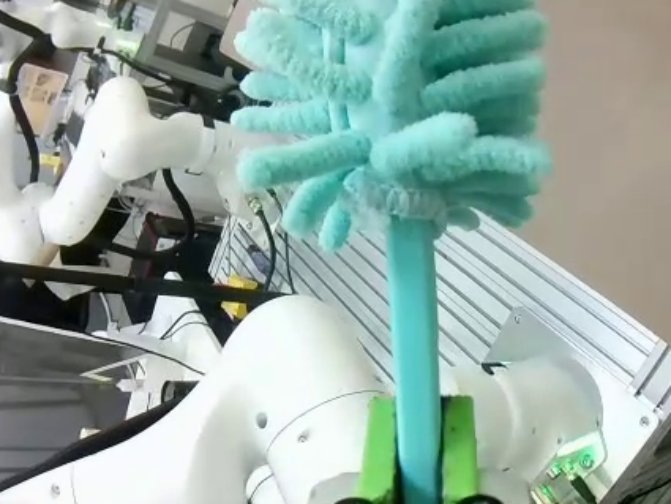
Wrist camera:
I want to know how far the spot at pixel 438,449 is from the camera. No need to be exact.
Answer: I'd estimate 5 in.
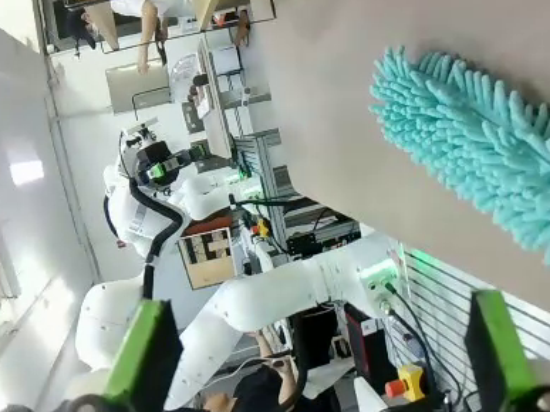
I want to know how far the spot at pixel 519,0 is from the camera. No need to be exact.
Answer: I'd estimate 13 in.
